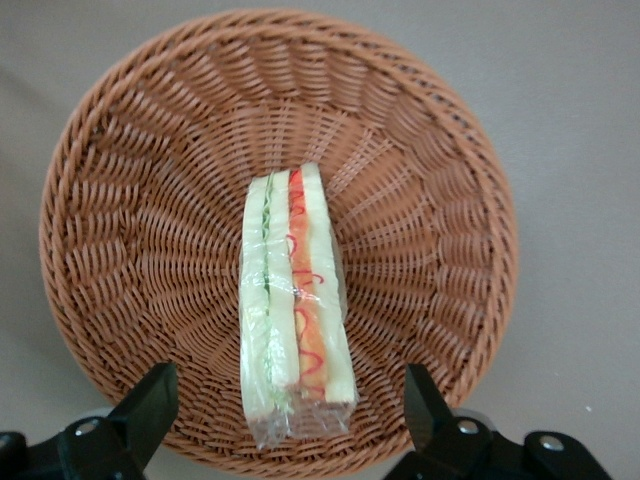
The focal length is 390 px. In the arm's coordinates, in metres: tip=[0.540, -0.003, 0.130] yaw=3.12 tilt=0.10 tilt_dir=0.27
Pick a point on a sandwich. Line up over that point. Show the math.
Sandwich: pixel (294, 310)
Where the gripper would land: (297, 359)
Gap right in the image ≈ -0.003 m
Gap up in the image ≈ 0.016 m
Image right, in the arm's axes = (cos(yaw), sin(yaw)) = (cos(3.12), sin(3.12)) = (-1.000, 0.022)
Image up, in the arm's axes = (-sin(yaw), cos(yaw)) = (-0.022, -1.000)
Move = gap right × image right + gap up × image up = -0.003 × (-1.000, 0.022) + 0.016 × (-0.022, -1.000) = (0.003, -0.016) m
Target = tip + move = (0.540, -0.003) + (0.003, -0.016) = (0.543, -0.019) m
Distance to move = √(0.003² + (-0.016)²) = 0.016 m
Lined up before the move (within 0.02 m)? 0.016 < 0.02, so yes
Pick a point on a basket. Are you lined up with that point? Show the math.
Basket: pixel (129, 179)
Where the gripper would land: (297, 359)
Gap right in the image ≈ -0.130 m
Gap up in the image ≈ 0.077 m
Image right, in the arm's axes = (cos(yaw), sin(yaw)) = (cos(3.12), sin(3.12)) = (-1.000, 0.022)
Image up, in the arm's axes = (-sin(yaw), cos(yaw)) = (-0.022, -1.000)
Move = gap right × image right + gap up × image up = -0.130 × (-1.000, 0.022) + 0.077 × (-0.022, -1.000) = (0.128, -0.080) m
Target = tip + move = (0.540, -0.003) + (0.128, -0.080) = (0.668, -0.083) m
Distance to move = √(0.128² + (-0.080)²) = 0.151 m
Lined up (within 0.02 m)? 0.151 ≥ 0.02, so no
